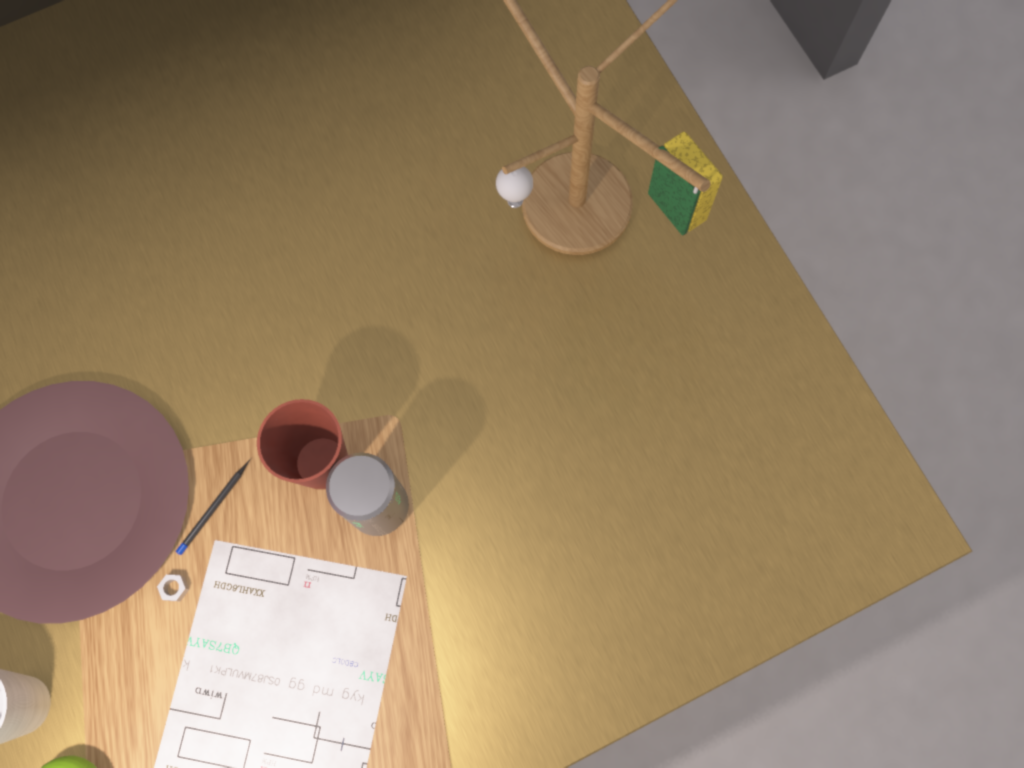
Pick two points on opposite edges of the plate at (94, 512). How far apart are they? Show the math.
True span ≈ 25.3 cm
Edges: (94, 381), (94, 615)
Span in the image = 615 - 381 = 234 px
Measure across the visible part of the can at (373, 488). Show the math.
True span ≈ 6.2 cm
Edges: (344, 518), (391, 471)
Span in the image = sqrt((391 - 344)^2 + (518 - 471)^2) = 66 px
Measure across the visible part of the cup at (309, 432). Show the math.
True span ≈ 8.7 cm
Edges: (279, 477), (326, 407)
Span in the image = sqrt((326 - 279)^2 + (477 - 407)^2) = 84 px
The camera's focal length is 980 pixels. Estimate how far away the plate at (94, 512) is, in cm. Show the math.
Distance = focal length * true span / span in the image = 980 * 25.3 / 234 = 106.0 cm
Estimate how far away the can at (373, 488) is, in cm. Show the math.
Distance = focal length * true span / span in the image = 980 * 6.2 / 66 = 92.1 cm
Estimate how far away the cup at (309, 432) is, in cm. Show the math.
Distance = focal length * true span / span in the image = 980 * 8.7 / 84 = 101.5 cm
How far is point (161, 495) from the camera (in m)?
1.056
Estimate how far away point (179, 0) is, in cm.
124.6
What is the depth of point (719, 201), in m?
1.152
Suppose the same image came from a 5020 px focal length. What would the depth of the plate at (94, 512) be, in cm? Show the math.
Distance = focal length * true span / span in the image = 5020 * 25.3 / 234 = 542.8 cm
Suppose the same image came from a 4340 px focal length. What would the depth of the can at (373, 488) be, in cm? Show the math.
Distance = focal length * true span / span in the image = 4340 * 6.2 / 66 = 407.7 cm
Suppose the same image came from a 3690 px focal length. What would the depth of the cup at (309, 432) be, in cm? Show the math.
Distance = focal length * true span / span in the image = 3690 * 8.7 / 84 = 382.2 cm
